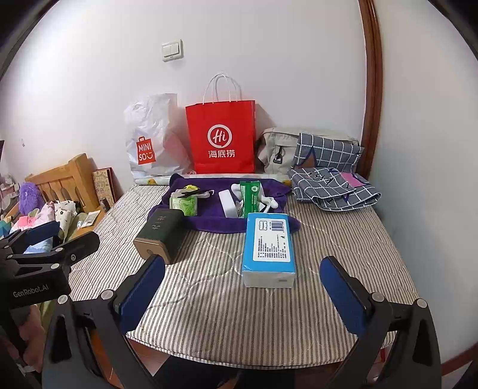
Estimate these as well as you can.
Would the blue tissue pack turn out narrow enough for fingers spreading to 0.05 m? No.
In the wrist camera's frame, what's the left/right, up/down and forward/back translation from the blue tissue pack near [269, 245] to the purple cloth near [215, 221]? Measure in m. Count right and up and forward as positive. -0.113, +0.033, +0.104
